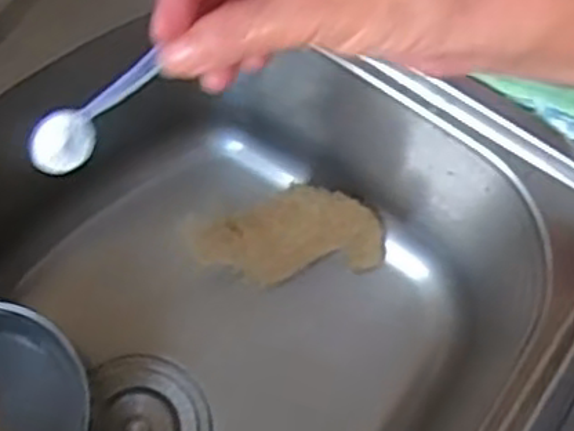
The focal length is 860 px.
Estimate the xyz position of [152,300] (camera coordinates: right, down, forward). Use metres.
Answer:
(-0.109, 0.068, 0.697)

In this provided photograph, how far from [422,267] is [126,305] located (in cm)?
23.6

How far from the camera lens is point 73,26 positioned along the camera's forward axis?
533 mm

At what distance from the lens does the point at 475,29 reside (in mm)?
300

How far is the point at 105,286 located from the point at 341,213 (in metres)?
0.199

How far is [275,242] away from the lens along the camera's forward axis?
635mm

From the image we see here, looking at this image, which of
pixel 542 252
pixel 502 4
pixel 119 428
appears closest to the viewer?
pixel 502 4

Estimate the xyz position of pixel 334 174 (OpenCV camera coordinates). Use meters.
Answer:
(0.037, -0.032, 0.666)

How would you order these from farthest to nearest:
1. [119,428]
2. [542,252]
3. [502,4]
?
[119,428] → [542,252] → [502,4]

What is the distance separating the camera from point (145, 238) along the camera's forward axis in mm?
692

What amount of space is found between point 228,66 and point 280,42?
0.083ft

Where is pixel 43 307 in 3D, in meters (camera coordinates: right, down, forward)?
(-0.189, 0.071, 0.668)

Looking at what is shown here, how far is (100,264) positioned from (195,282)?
79 mm

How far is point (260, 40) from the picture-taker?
0.308 meters

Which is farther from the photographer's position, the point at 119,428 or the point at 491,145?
the point at 119,428

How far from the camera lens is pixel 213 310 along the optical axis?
2.346ft

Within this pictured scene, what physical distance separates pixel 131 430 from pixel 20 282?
14.2 centimetres

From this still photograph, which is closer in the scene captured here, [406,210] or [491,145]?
[491,145]

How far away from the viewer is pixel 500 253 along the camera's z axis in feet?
1.767

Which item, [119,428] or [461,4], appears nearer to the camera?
[461,4]

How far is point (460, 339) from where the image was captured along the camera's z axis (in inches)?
22.18

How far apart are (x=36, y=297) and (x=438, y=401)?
0.313 meters

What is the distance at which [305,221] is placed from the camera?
25.00 inches
